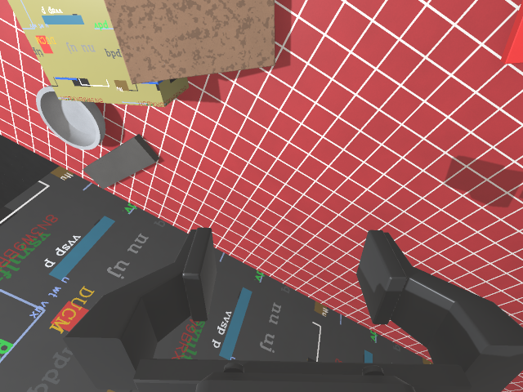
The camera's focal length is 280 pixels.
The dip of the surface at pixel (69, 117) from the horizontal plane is 2 deg.
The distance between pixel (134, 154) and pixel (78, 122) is 70 mm.
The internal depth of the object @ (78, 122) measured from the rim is 17 mm.
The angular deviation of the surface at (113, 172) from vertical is 90 deg.
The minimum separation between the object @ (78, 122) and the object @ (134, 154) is 15 mm.
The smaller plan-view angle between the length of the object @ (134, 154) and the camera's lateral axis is 32 deg.
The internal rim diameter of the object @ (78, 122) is 61 mm.
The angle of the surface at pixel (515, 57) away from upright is 90 deg.
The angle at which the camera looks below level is 47 deg.
